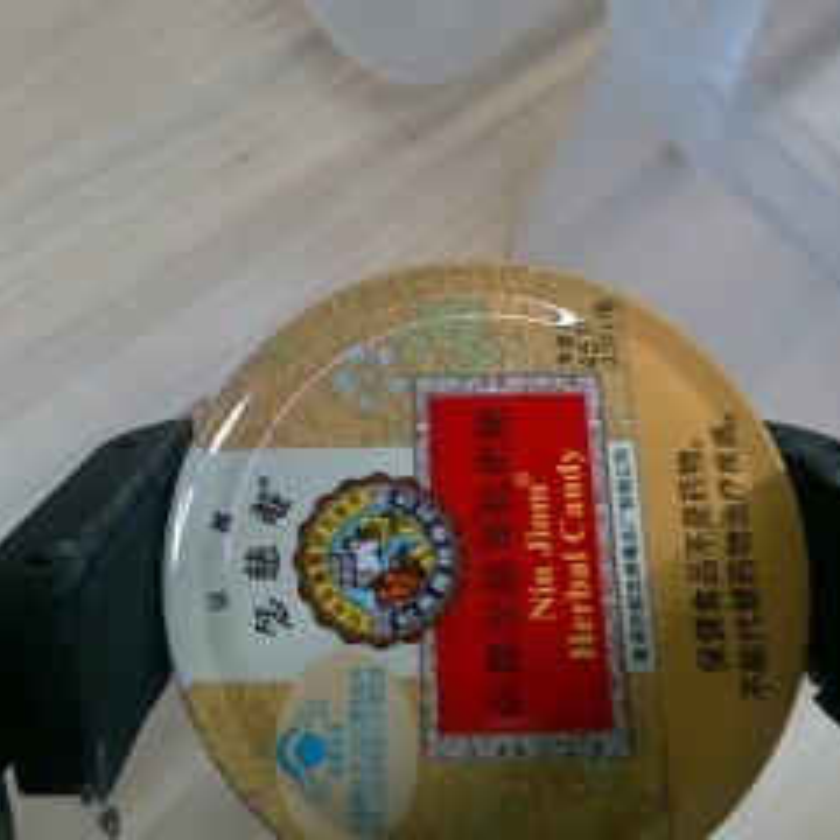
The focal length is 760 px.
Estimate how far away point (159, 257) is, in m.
0.213
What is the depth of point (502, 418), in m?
0.082
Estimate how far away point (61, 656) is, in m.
0.066
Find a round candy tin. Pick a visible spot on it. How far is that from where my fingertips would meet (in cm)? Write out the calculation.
Where the fingertips would meet: pixel (467, 470), depth ≈ 11.4 cm
Round candy tin: pixel (488, 575), depth ≈ 7.9 cm
Forward = object depth - fingertip depth = 7.9 - 11.4 = -3.5 cm
Right of the fingertips ≈ -0.1 cm
Down from the fingertips ≈ 0.9 cm
Total distance = √(forward² + right² + down²) = √((-3.5)² + (-0.1)² + 0.9²) = 3.6 cm
